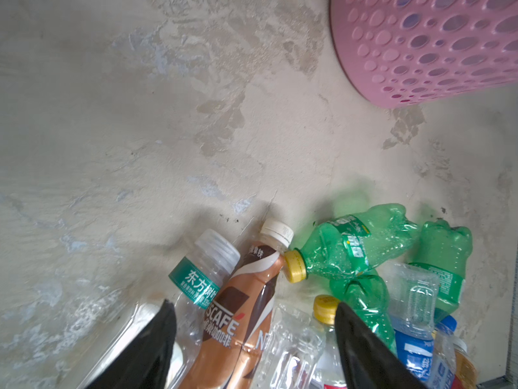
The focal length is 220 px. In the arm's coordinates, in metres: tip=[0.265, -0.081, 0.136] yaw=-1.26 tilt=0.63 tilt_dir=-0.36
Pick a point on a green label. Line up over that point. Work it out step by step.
Green label: at (194, 284)
Spot straight below the gripper: (205, 257)
Gap right in the picture: about -0.010 m
Gap up in the picture: about -0.017 m
Picture right, in the arm's axes = (cos(yaw), sin(yaw)) = (cos(-1.26), sin(-1.26)) = (0.306, -0.952)
Picture up, in the arm's axes = (-sin(yaw), cos(yaw)) = (0.952, 0.306)
Move = gap right * picture right + gap up * picture up = -0.010 * (0.306, -0.952) + (-0.017) * (0.952, 0.306) = (-0.019, 0.004) m
Target = tip + move = (0.265, -0.081) + (-0.019, 0.004) = (0.246, -0.077) m
Length of the move = sqrt((-0.019)^2 + 0.004^2) = 0.019 m
Lined up before the move (within 0.02 m)? 0.019 < 0.02, so yes
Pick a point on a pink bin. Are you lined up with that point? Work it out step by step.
Pink bin: at (419, 50)
Spot straight below the gripper: (205, 257)
Gap right in the picture: about 0.199 m
Gap up in the picture: about 0.179 m
Picture right, in the arm's axes = (cos(yaw), sin(yaw)) = (cos(-1.26), sin(-1.26)) = (0.306, -0.952)
Picture up, in the arm's axes = (-sin(yaw), cos(yaw)) = (0.952, 0.306)
Move = gap right * picture right + gap up * picture up = 0.199 * (0.306, -0.952) + 0.179 * (0.952, 0.306) = (0.231, -0.135) m
Target = tip + move = (0.265, -0.081) + (0.231, -0.135) = (0.496, -0.216) m
Length of the move = sqrt(0.231^2 + (-0.135)^2) = 0.268 m
Lined up (within 0.02 m)? 0.268 >= 0.02, so no
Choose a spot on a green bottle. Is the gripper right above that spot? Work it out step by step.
Green bottle: at (354, 242)
Spot straight below the gripper: (205, 257)
Gap right in the picture: about 0.149 m
Gap up in the picture: about 0.000 m
Picture right, in the arm's axes = (cos(yaw), sin(yaw)) = (cos(-1.26), sin(-1.26)) = (0.306, -0.952)
Picture up, in the arm's axes = (-sin(yaw), cos(yaw)) = (0.952, 0.306)
Move = gap right * picture right + gap up * picture up = 0.149 * (0.306, -0.952) + 0.000 * (0.952, 0.306) = (0.046, -0.142) m
Target = tip + move = (0.265, -0.081) + (0.046, -0.142) = (0.311, -0.223) m
Length of the move = sqrt(0.046^2 + (-0.142)^2) = 0.149 m
Lined up (within 0.02 m)? 0.149 >= 0.02, so no
